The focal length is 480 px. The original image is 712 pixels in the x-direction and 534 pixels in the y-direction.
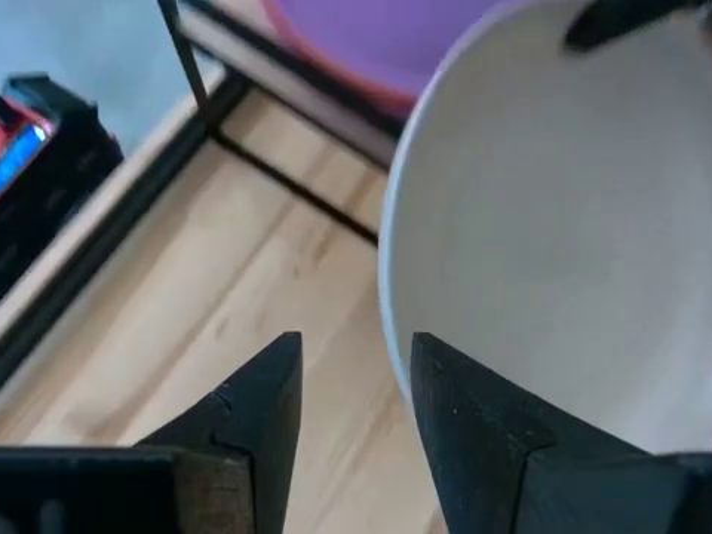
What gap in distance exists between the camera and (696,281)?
218 millimetres

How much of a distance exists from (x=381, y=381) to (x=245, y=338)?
0.369ft

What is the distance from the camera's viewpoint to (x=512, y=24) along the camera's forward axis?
164 millimetres

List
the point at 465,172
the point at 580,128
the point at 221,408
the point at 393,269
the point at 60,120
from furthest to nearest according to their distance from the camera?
the point at 60,120
the point at 580,128
the point at 465,172
the point at 393,269
the point at 221,408

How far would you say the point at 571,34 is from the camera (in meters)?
0.19

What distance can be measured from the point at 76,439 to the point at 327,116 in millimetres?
295

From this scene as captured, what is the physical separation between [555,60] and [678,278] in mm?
110

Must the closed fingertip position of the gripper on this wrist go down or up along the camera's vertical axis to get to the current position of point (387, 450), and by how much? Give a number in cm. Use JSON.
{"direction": "down", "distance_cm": 11.9}

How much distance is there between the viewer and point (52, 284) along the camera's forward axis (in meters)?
0.35

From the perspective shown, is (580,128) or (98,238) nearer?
(580,128)

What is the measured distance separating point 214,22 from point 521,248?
7.38 inches

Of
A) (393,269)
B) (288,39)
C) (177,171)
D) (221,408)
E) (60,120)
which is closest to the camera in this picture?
(221,408)

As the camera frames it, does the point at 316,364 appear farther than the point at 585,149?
Yes

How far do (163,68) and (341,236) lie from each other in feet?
3.97

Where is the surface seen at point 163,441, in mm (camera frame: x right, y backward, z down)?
(-24, -59, 22)

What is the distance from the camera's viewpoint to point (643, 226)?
216 mm

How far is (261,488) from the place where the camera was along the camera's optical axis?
0.06 m

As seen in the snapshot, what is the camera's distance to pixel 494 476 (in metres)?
0.07

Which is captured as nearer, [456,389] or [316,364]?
[456,389]

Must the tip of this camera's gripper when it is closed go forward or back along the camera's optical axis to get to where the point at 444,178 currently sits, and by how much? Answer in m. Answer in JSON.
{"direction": "forward", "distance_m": 0.062}

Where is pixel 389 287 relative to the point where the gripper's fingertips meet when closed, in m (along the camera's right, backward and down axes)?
(0.009, -0.045, -0.014)

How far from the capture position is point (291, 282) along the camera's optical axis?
389mm

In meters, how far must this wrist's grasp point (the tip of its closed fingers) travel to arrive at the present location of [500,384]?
0.04

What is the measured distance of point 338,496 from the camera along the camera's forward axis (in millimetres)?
354

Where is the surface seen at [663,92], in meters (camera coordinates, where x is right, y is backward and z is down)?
(0.125, -0.205, -0.071)

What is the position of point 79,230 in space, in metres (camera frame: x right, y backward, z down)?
(-0.221, -0.366, -0.029)

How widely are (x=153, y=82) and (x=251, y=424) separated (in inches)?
58.59
